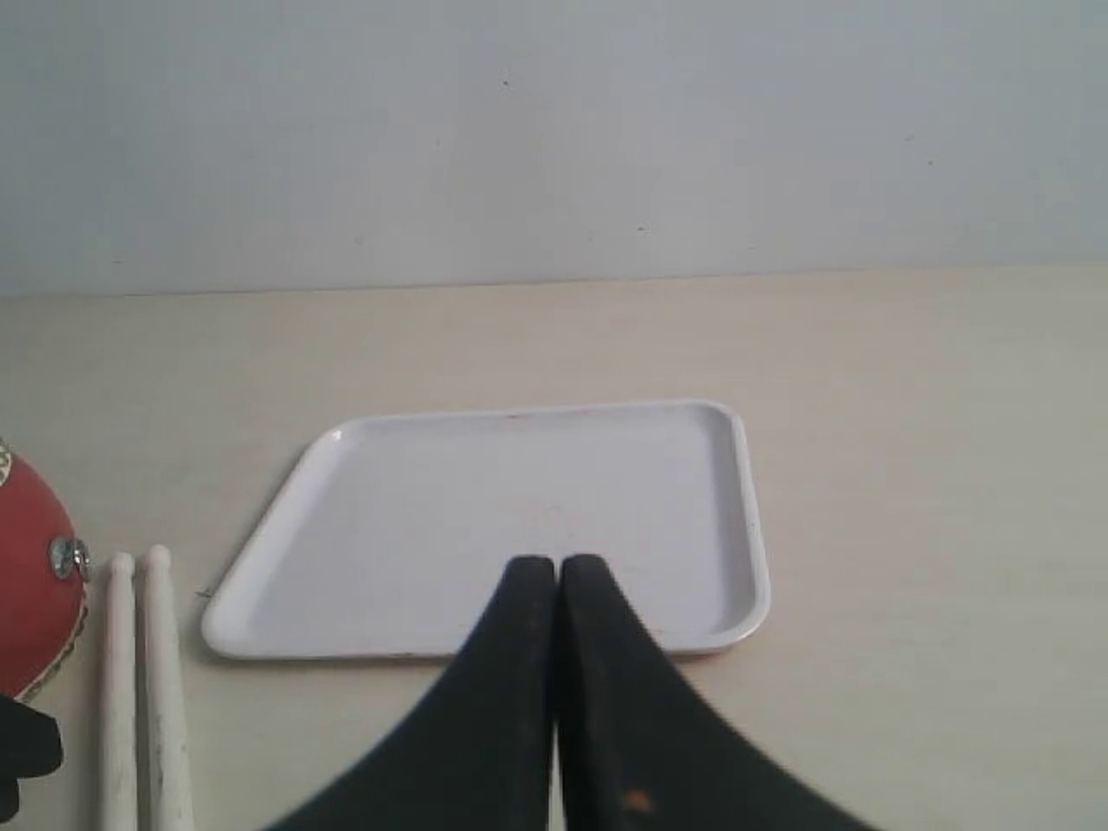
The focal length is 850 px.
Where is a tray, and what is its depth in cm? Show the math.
Location: (374, 558)
Edges: (253, 533), (757, 525)
Apparent size = sqrt((757 - 253)**2 + (533 - 525)**2) = 504 px
Physical size ~ 26.2 cm
Distance = focal length * physical size / apparent size = 850 * 26.2 / 504 = 44.2 cm
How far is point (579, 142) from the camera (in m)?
0.659
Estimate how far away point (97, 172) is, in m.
0.767
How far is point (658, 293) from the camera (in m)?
0.674
